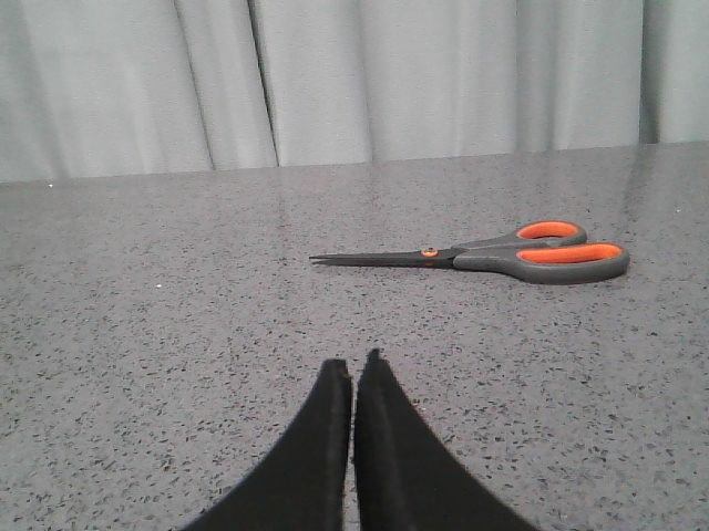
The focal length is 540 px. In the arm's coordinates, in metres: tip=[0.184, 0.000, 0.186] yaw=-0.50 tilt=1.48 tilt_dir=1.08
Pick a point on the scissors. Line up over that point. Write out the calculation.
Scissors: pixel (504, 252)
Where the gripper would land: below the picture
Offset right in the picture: about 0.095 m
Offset up in the picture: about 0.223 m
Picture right, in the arm's axes = (cos(yaw), sin(yaw)) = (cos(-0.50), sin(-0.50)) = (0.878, -0.479)
Picture up, in the arm's axes = (-sin(yaw), cos(yaw)) = (0.479, 0.878)
Move = offset right * picture right + offset up * picture up = 0.095 * (0.878, -0.479) + 0.223 * (0.479, 0.878) = (0.190, 0.150) m
Goal = tip + move = (0.184, 0.000) + (0.190, 0.150) = (0.374, 0.150) m
Length of the move = sqrt(0.190^2 + 0.150^2) = 0.242 m
Lined up before the move (within 0.02 m)? 0.242 >= 0.02, so no
